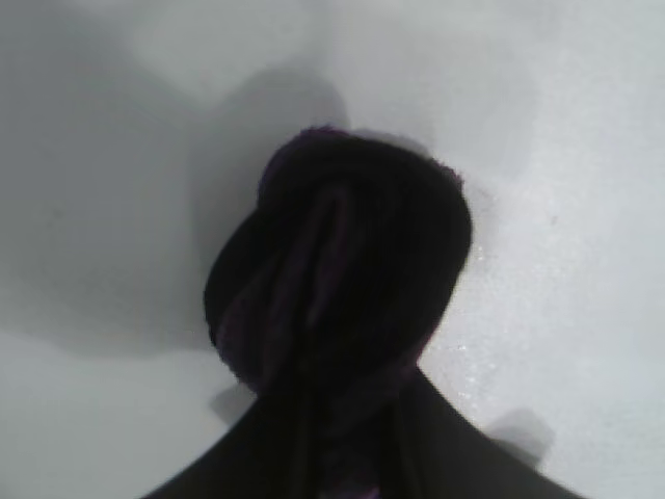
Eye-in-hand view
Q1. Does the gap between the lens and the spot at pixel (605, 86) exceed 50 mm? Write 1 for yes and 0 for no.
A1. 1

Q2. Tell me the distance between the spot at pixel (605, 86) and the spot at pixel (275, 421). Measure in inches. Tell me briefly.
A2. The spot at pixel (605, 86) and the spot at pixel (275, 421) are 3.9 in apart.

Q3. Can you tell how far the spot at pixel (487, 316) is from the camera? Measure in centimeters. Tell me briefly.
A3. Along the camera's viewing axis, the spot at pixel (487, 316) is 13.7 cm out.

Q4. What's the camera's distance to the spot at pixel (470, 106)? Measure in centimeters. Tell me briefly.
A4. The camera sees the spot at pixel (470, 106) at a depth of 11.9 cm.

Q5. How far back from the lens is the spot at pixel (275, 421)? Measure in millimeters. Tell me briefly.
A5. From where the picture was taken, the spot at pixel (275, 421) is about 83 mm away.

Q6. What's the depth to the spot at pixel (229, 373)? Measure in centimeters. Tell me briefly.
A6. The spot at pixel (229, 373) sits 14.2 cm from the camera.

